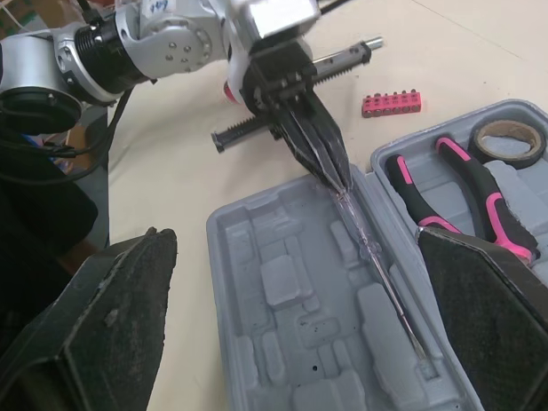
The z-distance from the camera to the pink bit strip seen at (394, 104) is 29 cm.
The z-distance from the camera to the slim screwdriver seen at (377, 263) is 21 cm.
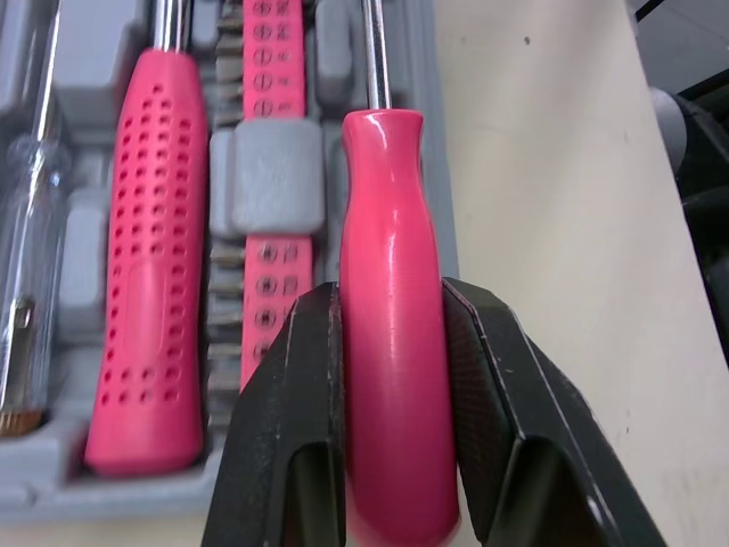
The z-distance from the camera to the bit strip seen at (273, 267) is 10 cm.
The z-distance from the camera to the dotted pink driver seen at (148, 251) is 10 cm.
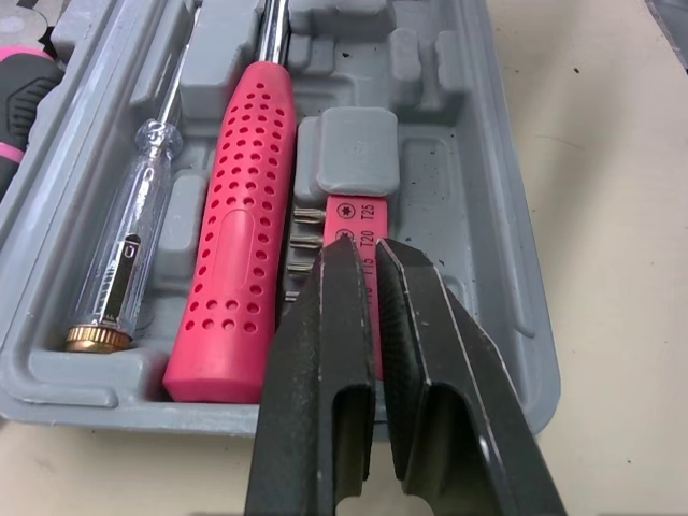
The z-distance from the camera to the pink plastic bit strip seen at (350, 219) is 10 cm.
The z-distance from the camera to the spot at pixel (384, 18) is 14 cm.
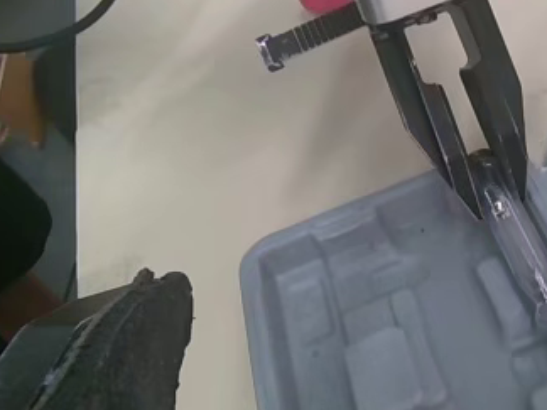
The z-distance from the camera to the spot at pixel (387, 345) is 22 cm.
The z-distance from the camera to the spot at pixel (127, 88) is 43 cm.
